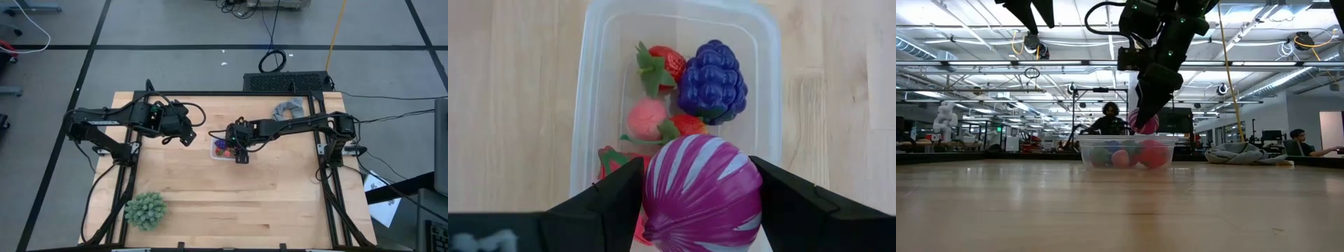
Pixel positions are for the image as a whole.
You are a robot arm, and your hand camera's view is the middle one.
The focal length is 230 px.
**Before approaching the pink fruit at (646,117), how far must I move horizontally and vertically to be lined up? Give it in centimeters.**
left by 2.8 centimeters, then up by 0.9 centimeters

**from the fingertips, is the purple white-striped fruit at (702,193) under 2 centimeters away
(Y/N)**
N

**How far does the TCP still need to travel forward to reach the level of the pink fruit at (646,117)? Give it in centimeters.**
4.9 centimeters

